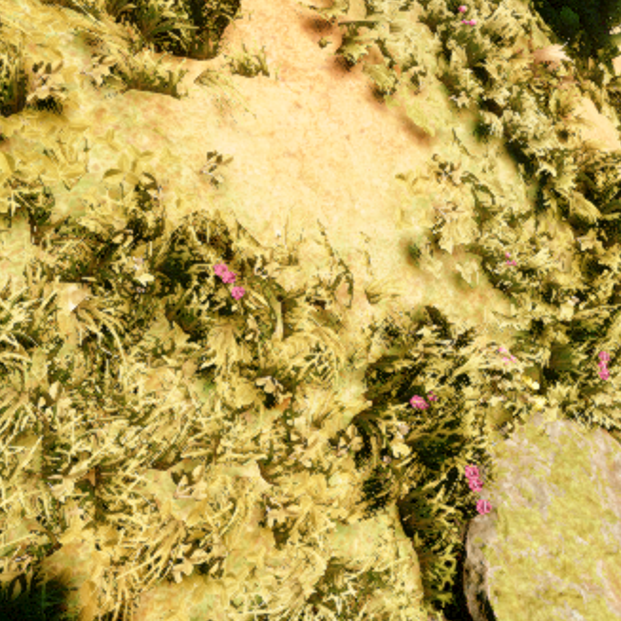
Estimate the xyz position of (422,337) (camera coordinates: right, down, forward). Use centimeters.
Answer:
(61, 13, 325)

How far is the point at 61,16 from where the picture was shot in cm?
258

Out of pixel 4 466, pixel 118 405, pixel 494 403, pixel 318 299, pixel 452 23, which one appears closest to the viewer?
pixel 4 466

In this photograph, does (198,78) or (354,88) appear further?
(354,88)

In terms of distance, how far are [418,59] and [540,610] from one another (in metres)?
2.95

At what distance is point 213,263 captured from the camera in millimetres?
2508

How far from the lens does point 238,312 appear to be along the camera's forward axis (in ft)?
8.86

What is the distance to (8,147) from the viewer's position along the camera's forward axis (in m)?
2.44

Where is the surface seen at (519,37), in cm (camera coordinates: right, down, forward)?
(147, -193, 392)

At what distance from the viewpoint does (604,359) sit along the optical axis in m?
3.44

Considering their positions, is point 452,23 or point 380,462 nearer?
point 380,462

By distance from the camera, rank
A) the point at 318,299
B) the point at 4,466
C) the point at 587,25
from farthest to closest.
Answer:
1. the point at 587,25
2. the point at 318,299
3. the point at 4,466

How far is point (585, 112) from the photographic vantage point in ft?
14.4

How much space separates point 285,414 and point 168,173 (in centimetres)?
117

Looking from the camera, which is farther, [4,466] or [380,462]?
[380,462]

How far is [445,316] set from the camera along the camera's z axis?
10.4 ft

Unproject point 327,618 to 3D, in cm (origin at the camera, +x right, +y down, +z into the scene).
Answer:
(9, 122, 268)

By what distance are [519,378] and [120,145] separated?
234 centimetres

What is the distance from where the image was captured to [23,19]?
97.2 inches

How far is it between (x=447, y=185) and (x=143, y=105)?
169 centimetres

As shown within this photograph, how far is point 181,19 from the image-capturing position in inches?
102

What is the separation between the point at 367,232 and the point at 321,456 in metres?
1.11

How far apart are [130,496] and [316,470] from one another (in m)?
0.78
